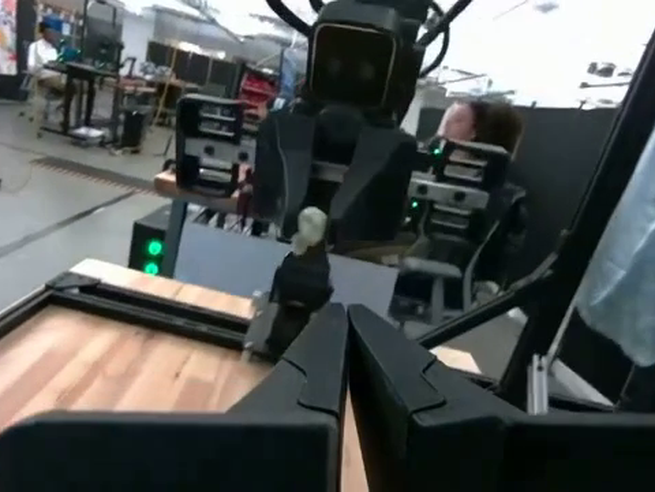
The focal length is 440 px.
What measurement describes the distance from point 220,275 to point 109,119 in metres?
4.594

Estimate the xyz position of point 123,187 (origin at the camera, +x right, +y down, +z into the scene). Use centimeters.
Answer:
(-199.5, -56.6, 422.0)

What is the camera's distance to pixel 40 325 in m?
0.592

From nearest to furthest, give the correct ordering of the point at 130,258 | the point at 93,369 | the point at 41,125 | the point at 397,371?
the point at 397,371 → the point at 93,369 → the point at 130,258 → the point at 41,125

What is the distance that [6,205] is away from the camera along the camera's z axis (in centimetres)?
305.4

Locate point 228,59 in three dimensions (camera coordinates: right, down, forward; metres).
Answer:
(-1.144, -2.142, 5.034)

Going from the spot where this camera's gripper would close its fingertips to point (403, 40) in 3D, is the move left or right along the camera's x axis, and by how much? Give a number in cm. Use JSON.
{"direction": "right", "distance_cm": 3.4}

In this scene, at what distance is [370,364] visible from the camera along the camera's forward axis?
78mm

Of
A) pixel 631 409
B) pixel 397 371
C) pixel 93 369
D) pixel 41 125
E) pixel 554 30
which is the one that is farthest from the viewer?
pixel 41 125

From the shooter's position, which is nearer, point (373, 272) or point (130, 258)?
point (373, 272)

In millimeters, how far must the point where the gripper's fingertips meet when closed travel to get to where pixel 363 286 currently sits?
1561

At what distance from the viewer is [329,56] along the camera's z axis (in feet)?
0.790

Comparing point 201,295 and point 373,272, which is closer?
point 201,295

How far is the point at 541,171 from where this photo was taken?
361.3 cm

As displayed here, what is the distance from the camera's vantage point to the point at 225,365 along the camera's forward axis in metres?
0.625

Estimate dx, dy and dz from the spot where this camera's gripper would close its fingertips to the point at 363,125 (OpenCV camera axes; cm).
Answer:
(1.4, -8.7, 13.8)

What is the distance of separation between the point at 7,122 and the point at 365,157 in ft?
21.636

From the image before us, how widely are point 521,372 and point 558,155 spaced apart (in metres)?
3.259

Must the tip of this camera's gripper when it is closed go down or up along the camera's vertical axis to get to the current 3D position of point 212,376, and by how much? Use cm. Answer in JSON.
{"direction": "down", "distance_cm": 15.8}

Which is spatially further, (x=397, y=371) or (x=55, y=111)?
(x=55, y=111)

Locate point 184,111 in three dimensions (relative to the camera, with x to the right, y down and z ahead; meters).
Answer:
(-0.081, -0.076, 0.248)

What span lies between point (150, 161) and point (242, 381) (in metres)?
5.158

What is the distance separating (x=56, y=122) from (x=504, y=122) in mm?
5402

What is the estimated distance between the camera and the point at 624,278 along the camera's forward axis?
8.114 feet

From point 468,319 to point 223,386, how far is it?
0.365 meters

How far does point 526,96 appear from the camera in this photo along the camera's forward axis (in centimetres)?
455.8

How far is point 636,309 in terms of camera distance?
7.657 ft
